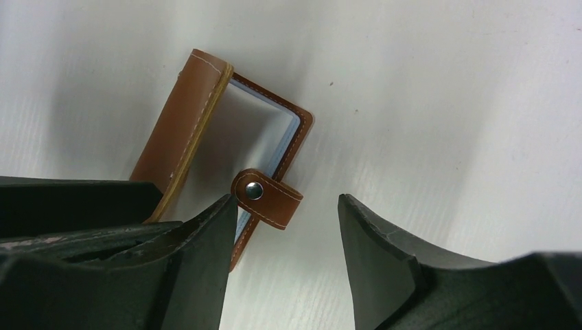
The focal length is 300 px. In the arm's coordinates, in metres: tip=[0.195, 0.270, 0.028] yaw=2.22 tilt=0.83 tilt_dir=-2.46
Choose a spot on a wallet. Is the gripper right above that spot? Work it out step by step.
Wallet: at (229, 134)
Where the gripper would land: (286, 197)
Gap right in the picture ≈ -0.033 m
Gap up in the picture ≈ 0.033 m
Picture right, in the arm's axes = (cos(yaw), sin(yaw)) = (cos(2.22), sin(2.22)) = (-0.605, 0.797)
Picture up, in the arm's axes = (-sin(yaw), cos(yaw)) = (-0.797, -0.605)
Move = gap right · picture right + gap up · picture up = -0.033 · (-0.605, 0.797) + 0.033 · (-0.797, -0.605) = (-0.006, -0.046) m
New position = tip + move = (0.195, 0.270) + (-0.006, -0.046) = (0.189, 0.224) m
Length of the move = √((-0.006)² + (-0.046)²) = 0.046 m
Lined up (within 0.02 m)? 0.046 ≥ 0.02, so no
